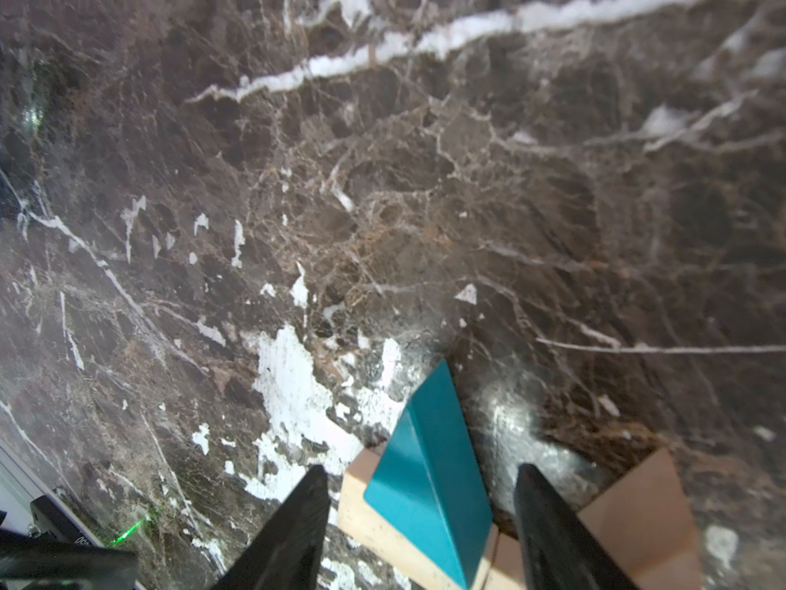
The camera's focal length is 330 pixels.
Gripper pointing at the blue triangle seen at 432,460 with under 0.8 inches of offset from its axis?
Yes
